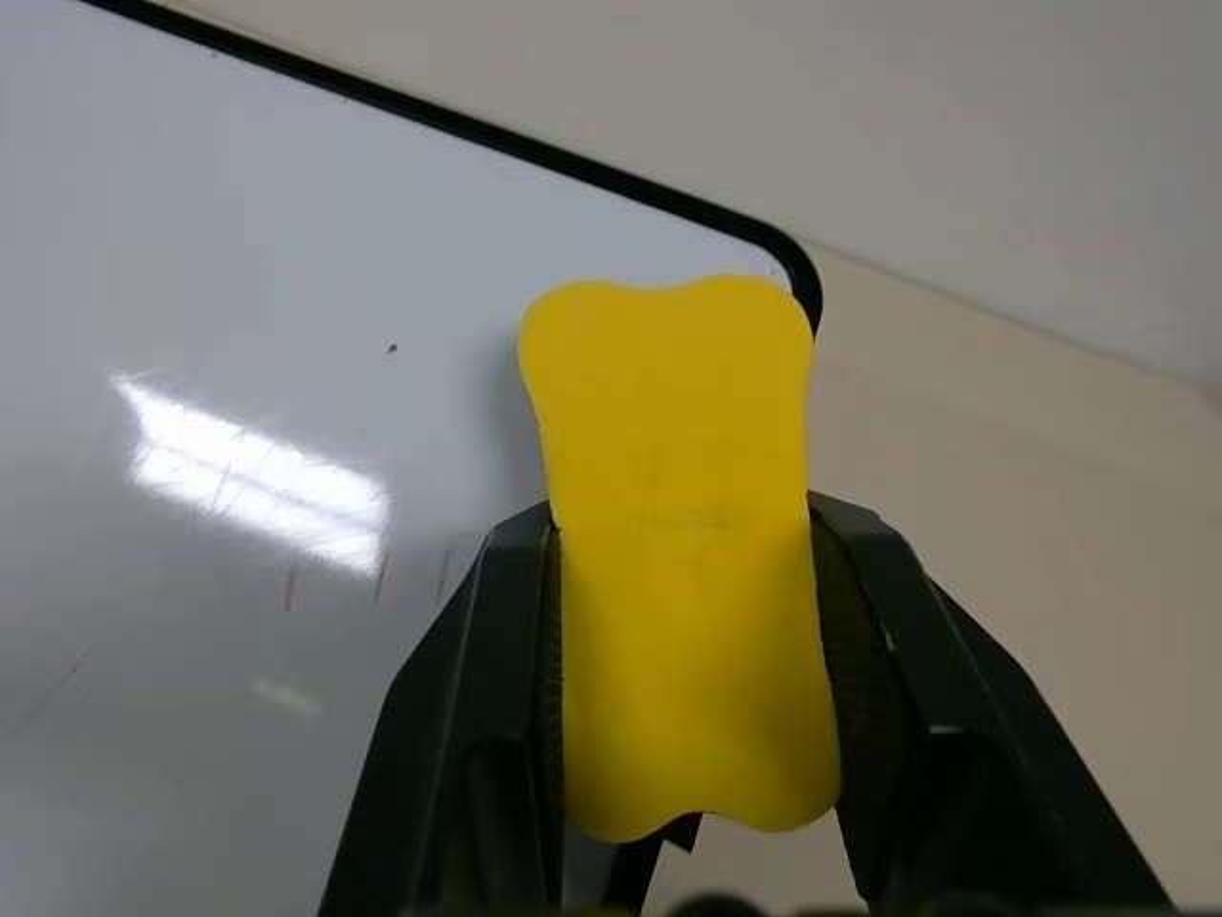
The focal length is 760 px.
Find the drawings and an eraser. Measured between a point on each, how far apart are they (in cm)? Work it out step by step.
Drawings: pixel (380, 577), depth ~ 10.7 cm
Eraser: pixel (682, 575), depth ~ 8.8 cm
Difference in the image plane ~ 4.1 cm
Depth difference = 10.7 - 8.8 = 1.9 cm
Straight-line distance = sqrt(difference in the image plane**2 + depth difference**2) = sqrt(4.1**2 + 1.9**2) = 4.5 cm
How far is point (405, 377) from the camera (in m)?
0.114
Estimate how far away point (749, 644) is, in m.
0.086
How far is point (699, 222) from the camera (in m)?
0.137
